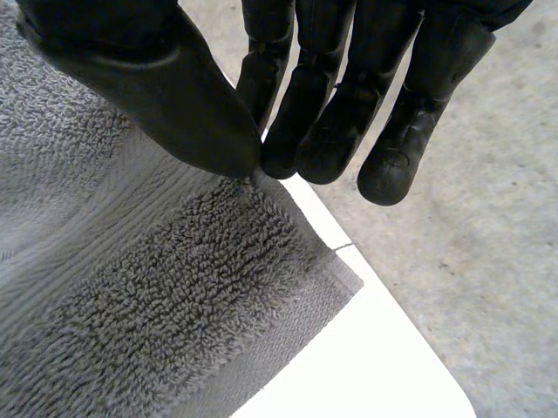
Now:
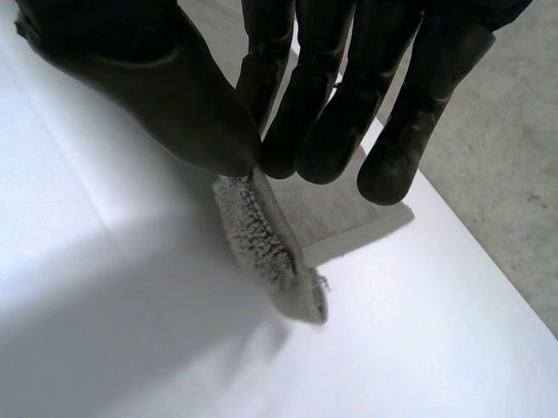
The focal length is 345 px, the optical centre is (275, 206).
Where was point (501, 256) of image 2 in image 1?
[419, 318]
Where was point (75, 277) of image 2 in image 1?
out of view
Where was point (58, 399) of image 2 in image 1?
out of view
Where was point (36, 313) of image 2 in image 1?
out of view
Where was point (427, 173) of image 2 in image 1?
[353, 237]
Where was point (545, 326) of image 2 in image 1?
[458, 386]
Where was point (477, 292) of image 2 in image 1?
[388, 362]
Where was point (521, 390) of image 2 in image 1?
out of view
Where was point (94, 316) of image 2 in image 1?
out of view
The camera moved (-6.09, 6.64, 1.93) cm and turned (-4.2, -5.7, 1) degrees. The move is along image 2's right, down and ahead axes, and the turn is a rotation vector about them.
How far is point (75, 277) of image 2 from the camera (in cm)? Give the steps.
Same point in image 1: out of view, so can't triangulate
Depth ≈ 17.2 cm
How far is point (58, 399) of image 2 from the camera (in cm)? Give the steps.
Same point in image 1: out of view, so can't triangulate
Depth ≈ 14.2 cm
